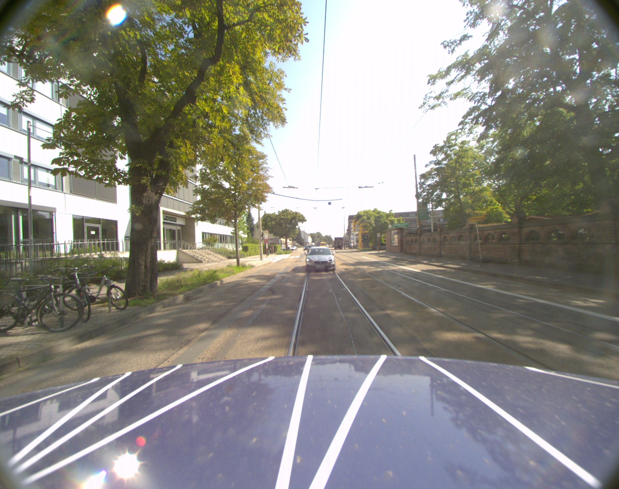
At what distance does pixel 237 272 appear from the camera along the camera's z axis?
13.4 metres

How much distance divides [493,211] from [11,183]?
108ft

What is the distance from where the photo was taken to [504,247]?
12.1 metres

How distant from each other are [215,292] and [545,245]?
48.4 feet

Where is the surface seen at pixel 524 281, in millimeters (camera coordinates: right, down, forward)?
(8276, 1333, 8431)

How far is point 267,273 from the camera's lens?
46.1 feet

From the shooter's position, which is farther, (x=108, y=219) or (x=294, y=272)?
(x=108, y=219)

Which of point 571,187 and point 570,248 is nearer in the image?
point 570,248

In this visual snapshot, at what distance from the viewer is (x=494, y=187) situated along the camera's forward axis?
104 feet

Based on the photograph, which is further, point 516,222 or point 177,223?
point 177,223

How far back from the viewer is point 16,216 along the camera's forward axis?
506 inches

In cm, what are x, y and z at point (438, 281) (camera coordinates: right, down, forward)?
(536, 146, 915)

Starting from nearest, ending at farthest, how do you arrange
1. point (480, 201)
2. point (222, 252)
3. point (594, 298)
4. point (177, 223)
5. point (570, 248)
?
point (594, 298) → point (570, 248) → point (480, 201) → point (177, 223) → point (222, 252)

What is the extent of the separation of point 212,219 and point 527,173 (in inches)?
769

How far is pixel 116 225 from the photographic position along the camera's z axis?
62.6 feet

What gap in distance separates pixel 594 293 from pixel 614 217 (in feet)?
12.4

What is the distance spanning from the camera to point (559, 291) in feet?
23.6

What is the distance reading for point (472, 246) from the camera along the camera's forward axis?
14.6m

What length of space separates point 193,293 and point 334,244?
199 ft

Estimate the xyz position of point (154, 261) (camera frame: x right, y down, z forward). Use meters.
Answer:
(-4.89, 0.46, 6.80)

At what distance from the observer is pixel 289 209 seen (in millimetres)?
47266

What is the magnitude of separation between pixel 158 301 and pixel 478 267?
50.4 feet

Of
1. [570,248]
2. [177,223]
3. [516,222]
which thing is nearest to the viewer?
[570,248]
